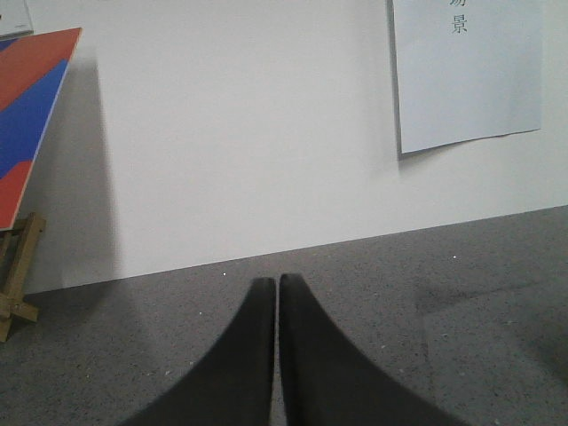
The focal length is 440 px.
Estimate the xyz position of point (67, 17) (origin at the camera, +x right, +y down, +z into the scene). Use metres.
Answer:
(-0.268, -0.228, 0.568)

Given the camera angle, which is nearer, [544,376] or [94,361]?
[544,376]

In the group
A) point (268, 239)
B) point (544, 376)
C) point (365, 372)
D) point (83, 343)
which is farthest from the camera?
point (268, 239)

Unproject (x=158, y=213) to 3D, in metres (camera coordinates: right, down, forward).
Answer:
(-0.168, 0.028, 0.632)

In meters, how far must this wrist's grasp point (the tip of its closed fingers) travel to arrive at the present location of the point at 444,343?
0.292

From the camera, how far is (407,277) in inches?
19.43

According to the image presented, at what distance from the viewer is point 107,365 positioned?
0.418 meters

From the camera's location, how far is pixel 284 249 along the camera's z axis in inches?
25.50

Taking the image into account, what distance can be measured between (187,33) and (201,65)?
0.143ft

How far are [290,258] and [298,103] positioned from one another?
0.217 m

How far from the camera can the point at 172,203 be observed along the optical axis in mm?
630

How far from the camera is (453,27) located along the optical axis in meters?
0.574

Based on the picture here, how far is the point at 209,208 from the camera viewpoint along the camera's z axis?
63.4 cm

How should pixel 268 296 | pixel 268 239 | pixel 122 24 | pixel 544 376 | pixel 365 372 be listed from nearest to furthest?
pixel 365 372 < pixel 268 296 < pixel 544 376 < pixel 122 24 < pixel 268 239

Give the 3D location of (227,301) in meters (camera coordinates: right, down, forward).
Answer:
(-0.055, 0.125, 0.510)

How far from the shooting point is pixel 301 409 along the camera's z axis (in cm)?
6.5

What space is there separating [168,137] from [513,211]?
0.505 m

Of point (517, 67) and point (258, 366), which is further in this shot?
point (517, 67)

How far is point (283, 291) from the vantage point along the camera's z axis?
10.4cm

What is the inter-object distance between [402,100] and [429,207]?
159 mm

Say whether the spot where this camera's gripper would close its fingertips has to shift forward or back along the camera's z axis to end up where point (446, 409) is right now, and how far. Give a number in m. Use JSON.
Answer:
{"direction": "forward", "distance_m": 0.168}

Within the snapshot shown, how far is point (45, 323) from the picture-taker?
0.539 meters

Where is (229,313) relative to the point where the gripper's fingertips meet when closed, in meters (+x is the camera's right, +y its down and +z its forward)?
(-0.050, 0.101, 0.360)

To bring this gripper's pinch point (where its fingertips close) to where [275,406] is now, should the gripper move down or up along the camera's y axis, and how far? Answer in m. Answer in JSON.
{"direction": "down", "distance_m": 0.154}

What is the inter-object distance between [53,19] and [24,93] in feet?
0.556

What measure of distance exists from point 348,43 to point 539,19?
0.809 feet

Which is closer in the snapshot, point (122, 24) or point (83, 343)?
point (83, 343)
